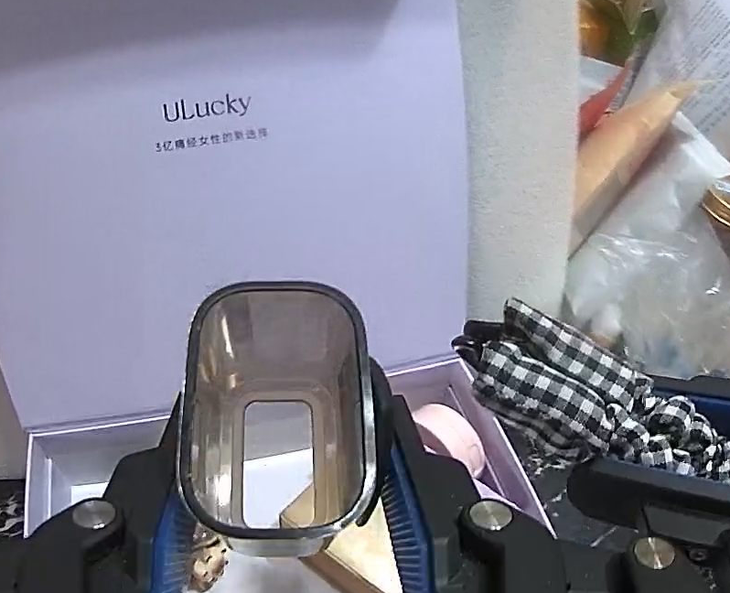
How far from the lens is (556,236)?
27.7 cm

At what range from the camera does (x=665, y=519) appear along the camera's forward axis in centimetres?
10.8

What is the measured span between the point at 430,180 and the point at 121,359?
0.160 m

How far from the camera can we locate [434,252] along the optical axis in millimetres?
263

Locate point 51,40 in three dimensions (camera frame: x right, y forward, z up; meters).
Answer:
(-0.119, 0.176, 0.099)

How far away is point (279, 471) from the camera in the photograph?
11.56 inches

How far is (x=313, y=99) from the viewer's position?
0.218m

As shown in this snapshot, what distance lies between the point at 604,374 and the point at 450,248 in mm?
142

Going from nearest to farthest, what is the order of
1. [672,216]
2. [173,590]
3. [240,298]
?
[173,590], [240,298], [672,216]

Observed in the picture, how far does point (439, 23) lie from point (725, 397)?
7.31 inches

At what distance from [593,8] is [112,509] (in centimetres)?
55.0

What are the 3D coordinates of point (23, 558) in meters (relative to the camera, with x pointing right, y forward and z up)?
(-0.047, 0.063, -0.039)

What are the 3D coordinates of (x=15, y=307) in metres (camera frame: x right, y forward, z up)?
(-0.150, 0.208, -0.007)

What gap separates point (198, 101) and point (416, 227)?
4.38 inches

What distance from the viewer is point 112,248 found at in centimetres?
21.4

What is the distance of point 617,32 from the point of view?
1.462 feet

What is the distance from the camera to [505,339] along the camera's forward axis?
0.139 metres

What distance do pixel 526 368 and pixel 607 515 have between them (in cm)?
4.4

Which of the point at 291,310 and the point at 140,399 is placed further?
the point at 140,399

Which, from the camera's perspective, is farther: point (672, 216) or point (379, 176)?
point (672, 216)

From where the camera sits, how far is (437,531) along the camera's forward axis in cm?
8.2

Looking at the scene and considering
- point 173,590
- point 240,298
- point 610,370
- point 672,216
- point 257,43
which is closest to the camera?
point 173,590

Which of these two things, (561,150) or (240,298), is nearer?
(240,298)
